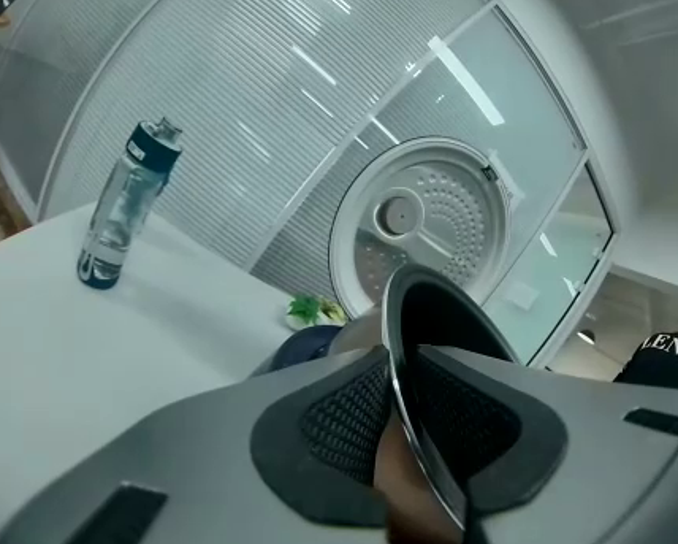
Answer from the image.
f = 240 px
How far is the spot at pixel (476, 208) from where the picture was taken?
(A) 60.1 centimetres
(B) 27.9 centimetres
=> B
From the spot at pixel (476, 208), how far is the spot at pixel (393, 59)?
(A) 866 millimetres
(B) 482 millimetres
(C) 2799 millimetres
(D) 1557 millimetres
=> A
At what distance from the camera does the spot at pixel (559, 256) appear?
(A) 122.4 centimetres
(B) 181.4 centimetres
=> A
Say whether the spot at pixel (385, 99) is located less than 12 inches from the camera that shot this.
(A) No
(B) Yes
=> A
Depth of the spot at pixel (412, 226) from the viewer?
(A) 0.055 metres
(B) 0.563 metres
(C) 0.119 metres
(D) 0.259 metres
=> D
